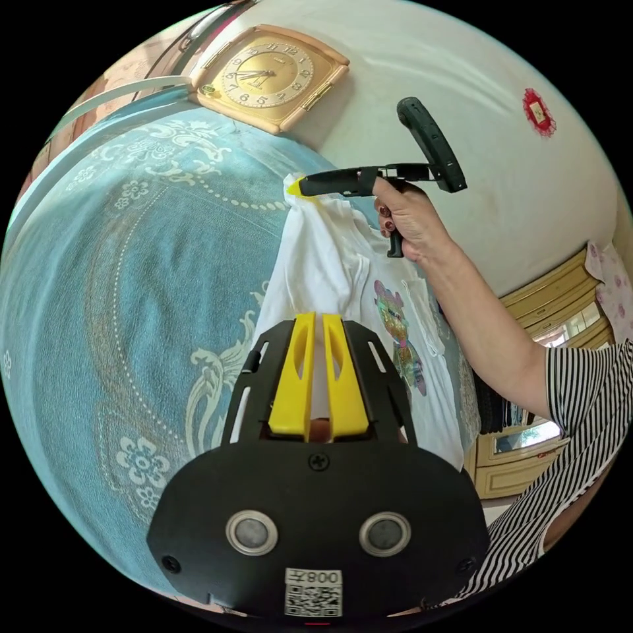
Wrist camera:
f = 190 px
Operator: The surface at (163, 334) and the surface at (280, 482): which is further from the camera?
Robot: surface at (163, 334)
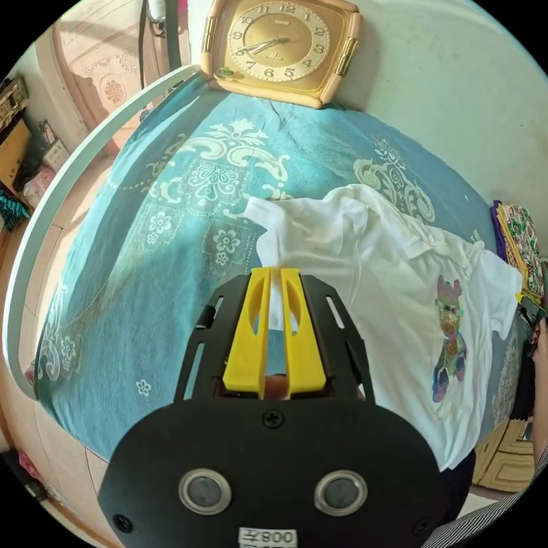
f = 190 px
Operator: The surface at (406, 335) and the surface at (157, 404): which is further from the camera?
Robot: surface at (406, 335)
